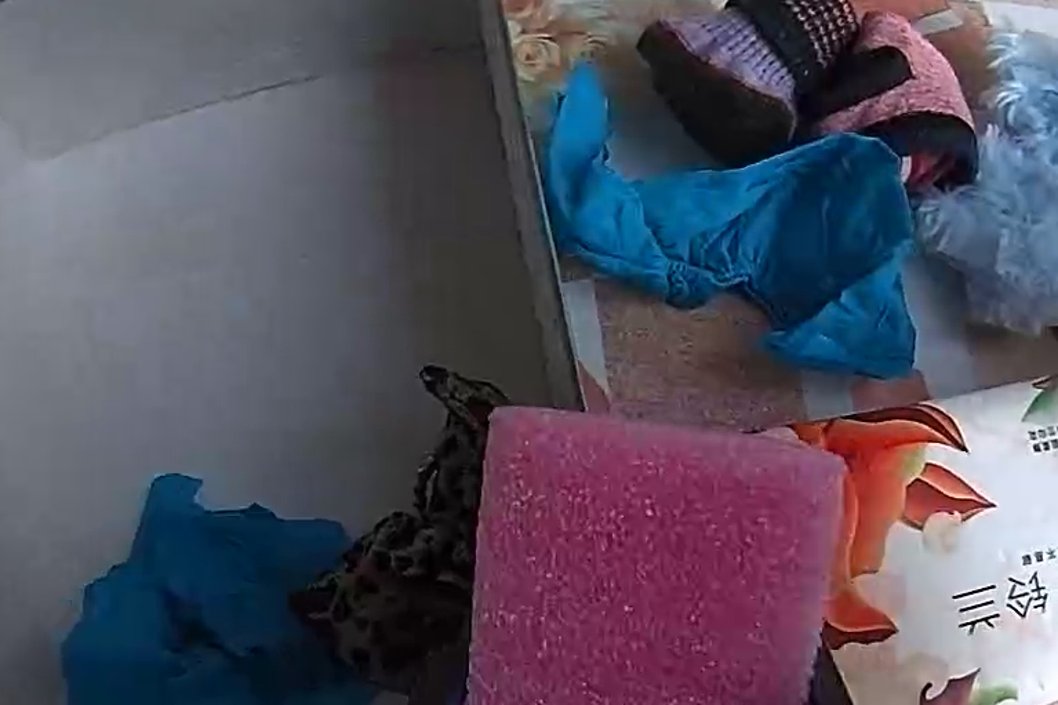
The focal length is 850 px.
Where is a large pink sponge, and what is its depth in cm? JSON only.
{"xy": [637, 676], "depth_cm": 9.9}
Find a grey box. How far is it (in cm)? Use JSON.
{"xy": [204, 221], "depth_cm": 28.0}
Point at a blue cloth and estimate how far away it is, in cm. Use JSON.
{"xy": [189, 632], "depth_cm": 21.3}
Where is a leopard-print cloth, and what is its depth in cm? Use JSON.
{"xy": [406, 549], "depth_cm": 22.9}
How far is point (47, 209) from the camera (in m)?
0.277
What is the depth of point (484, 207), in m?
0.289
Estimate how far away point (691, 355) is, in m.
0.285
